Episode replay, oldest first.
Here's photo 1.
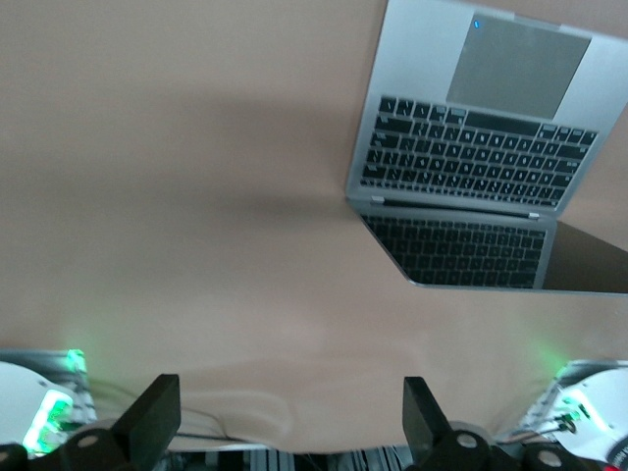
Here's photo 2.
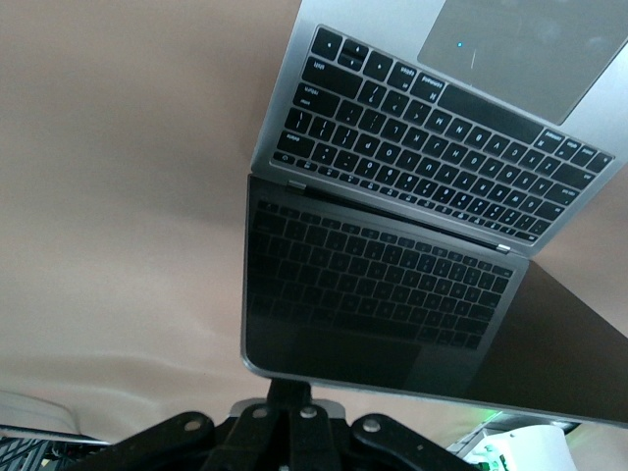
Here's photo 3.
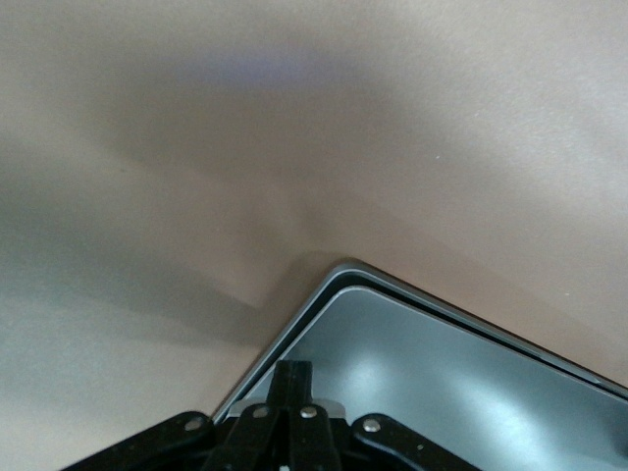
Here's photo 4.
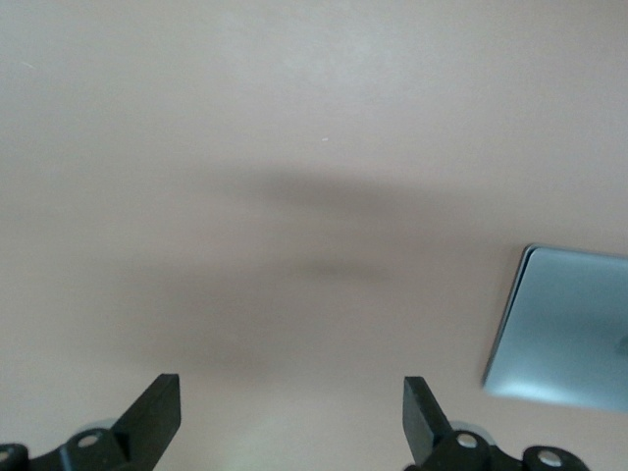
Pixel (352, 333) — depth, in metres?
0.49 meters
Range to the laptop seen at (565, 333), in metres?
0.47 meters
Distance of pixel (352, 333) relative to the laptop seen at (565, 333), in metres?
0.26 meters
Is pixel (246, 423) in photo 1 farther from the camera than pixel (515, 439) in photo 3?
Yep
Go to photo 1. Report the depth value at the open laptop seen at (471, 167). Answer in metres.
0.45 meters
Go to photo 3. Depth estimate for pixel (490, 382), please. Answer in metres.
0.21 meters
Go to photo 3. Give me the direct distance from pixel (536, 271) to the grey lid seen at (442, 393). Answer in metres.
0.09 meters
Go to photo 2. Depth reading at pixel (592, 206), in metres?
0.36 meters
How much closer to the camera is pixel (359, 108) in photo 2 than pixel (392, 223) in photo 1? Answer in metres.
0.11 meters
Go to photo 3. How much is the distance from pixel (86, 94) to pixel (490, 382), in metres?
0.22 meters
